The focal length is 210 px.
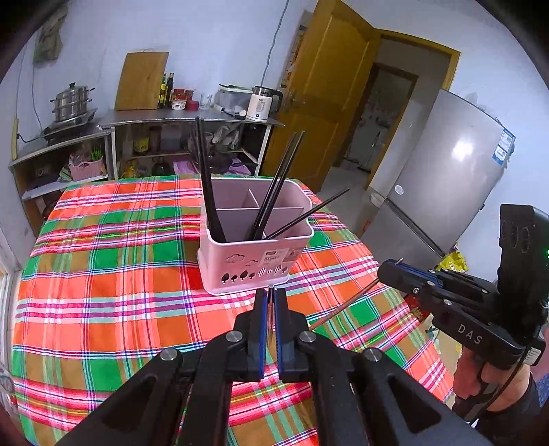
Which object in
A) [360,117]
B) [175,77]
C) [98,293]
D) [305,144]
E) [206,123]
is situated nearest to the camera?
[98,293]

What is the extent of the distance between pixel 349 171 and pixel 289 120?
224.4 centimetres

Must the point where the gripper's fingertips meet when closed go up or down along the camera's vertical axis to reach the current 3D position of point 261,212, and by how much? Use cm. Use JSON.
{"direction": "up", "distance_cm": 7.1}

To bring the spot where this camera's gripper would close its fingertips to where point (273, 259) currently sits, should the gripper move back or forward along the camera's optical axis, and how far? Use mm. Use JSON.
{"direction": "forward", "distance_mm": 168}

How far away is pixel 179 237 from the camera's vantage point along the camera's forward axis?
0.34 metres

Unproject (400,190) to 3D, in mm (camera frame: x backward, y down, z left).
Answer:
(-1004, -280, -722)

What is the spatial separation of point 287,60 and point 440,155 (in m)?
1.44

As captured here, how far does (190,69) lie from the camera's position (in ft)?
3.44

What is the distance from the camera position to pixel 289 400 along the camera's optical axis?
211mm

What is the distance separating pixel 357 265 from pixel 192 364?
0.42 m

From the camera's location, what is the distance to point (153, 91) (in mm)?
986

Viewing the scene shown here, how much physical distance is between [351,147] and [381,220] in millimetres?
2738

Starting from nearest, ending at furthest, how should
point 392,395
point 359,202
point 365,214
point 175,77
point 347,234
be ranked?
point 392,395, point 347,234, point 175,77, point 365,214, point 359,202

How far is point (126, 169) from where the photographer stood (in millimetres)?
1186

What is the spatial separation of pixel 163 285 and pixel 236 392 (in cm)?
18.2

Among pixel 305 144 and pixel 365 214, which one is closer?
pixel 305 144

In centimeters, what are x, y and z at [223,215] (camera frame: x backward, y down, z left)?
(-26.1, -3.1, 6.1)

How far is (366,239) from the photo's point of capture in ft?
4.12

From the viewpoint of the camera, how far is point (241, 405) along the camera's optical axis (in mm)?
195

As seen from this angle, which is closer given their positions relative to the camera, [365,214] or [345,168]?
[365,214]

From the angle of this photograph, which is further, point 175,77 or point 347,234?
point 175,77

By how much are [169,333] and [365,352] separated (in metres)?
0.25

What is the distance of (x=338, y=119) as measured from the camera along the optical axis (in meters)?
1.66

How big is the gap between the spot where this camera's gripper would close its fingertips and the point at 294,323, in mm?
43

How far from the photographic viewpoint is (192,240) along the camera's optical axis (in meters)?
0.35

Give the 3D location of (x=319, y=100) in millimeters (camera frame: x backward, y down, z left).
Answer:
(-1405, -1130, -387)

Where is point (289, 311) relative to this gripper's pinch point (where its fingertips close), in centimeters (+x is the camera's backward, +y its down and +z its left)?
(3.3, 0.0, -0.9)
